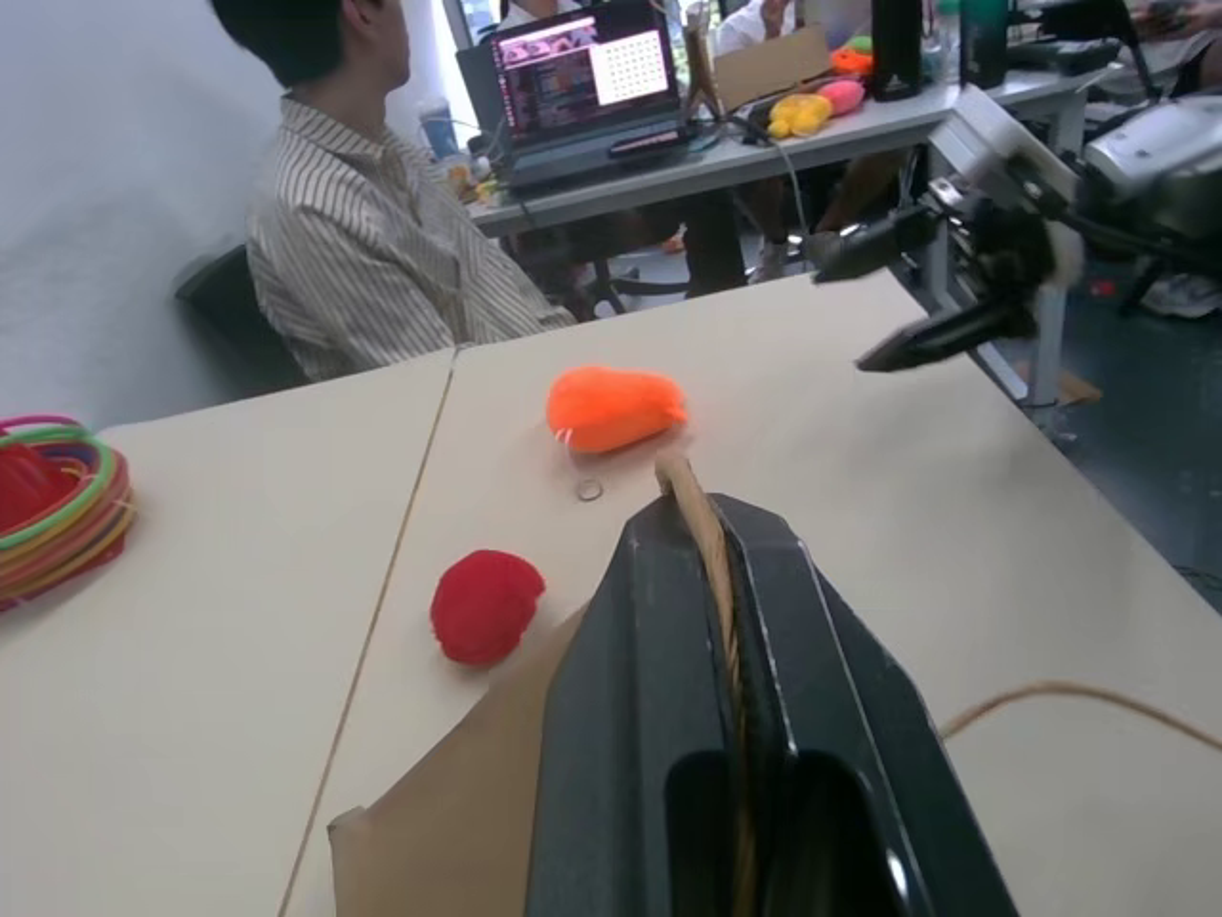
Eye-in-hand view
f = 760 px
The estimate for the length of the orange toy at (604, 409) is 9.6 centimetres.
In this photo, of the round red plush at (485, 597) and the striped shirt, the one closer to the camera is the round red plush.
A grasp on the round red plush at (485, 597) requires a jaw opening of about 5.0 centimetres.
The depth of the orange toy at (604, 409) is 51.8 centimetres.
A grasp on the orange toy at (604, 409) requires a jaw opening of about 5.6 centimetres.
